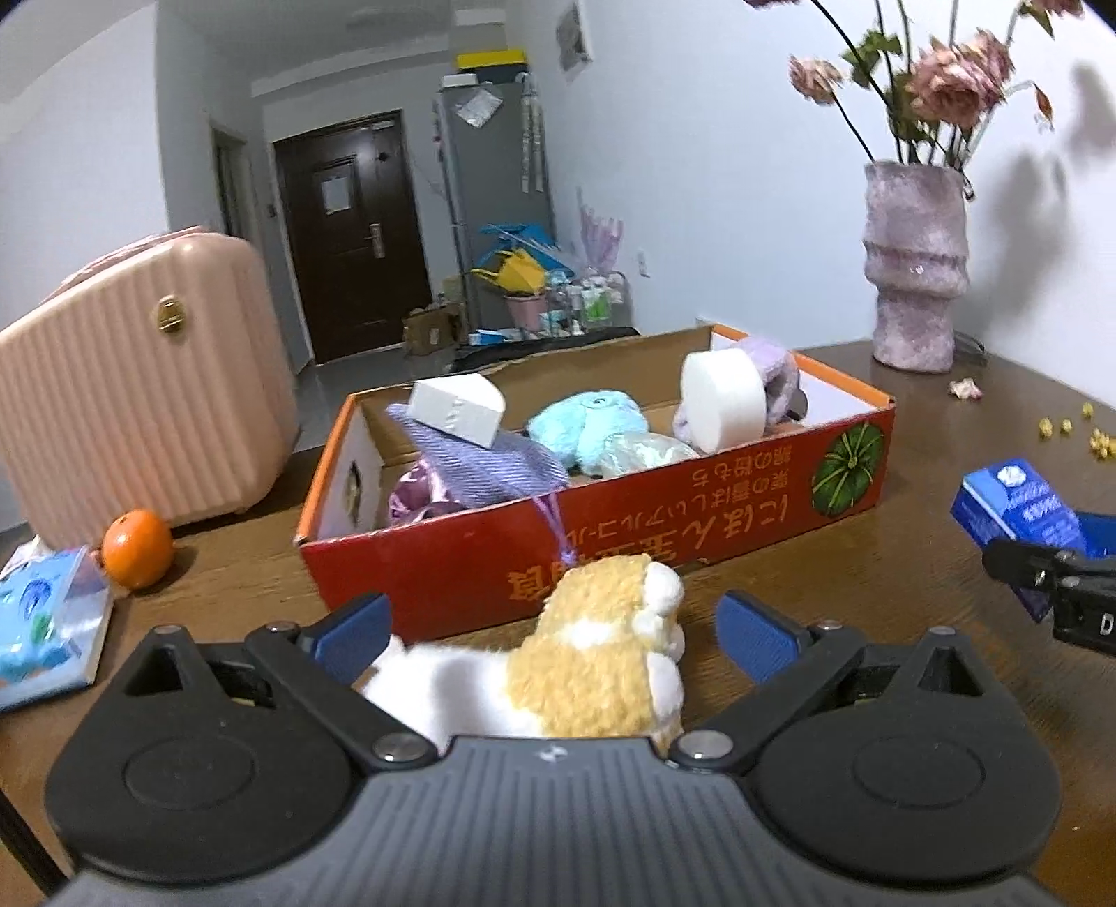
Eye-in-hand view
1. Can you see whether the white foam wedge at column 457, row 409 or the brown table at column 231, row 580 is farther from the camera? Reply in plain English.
The brown table is more distant.
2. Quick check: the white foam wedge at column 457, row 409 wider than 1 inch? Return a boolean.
True
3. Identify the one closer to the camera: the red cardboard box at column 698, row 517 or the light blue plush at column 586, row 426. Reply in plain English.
That would be the red cardboard box.
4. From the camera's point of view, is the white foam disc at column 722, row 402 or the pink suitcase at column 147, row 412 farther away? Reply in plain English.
The pink suitcase is more distant.
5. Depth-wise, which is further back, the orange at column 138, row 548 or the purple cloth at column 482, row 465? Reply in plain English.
My answer is the orange.
